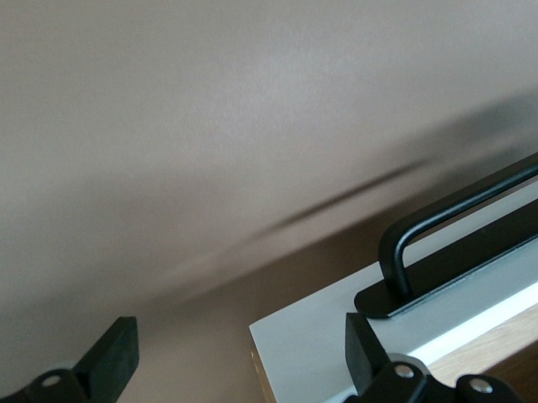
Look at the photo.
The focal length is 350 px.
Q1. How far from the tips of my gripper is the handle? No need to be exact. Reply in plain English.
A1. About 9 cm straight-line.

